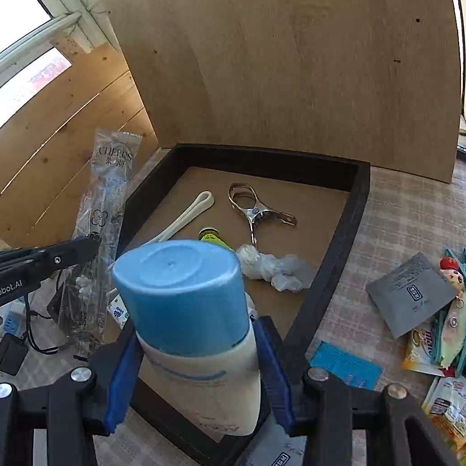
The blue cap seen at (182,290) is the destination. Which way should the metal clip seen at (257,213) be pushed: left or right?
left

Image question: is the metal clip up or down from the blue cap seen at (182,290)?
up

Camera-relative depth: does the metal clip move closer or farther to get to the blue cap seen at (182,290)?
closer

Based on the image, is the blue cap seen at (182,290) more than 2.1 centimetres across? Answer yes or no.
yes

